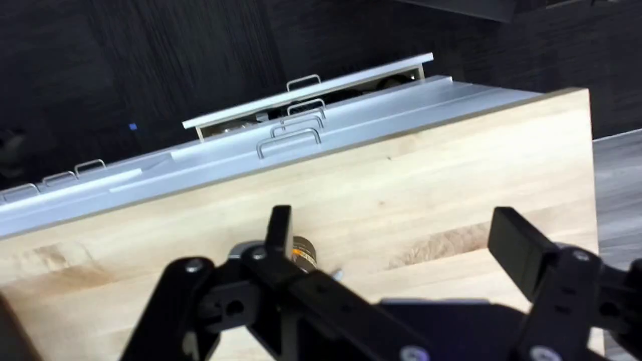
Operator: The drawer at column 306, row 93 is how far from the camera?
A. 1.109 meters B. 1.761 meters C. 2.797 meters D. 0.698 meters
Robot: A
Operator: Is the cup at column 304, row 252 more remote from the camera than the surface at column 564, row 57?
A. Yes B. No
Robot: B
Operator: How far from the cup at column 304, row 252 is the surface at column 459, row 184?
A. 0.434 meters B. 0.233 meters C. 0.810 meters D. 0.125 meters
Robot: B
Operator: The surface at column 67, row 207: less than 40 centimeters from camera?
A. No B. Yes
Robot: A
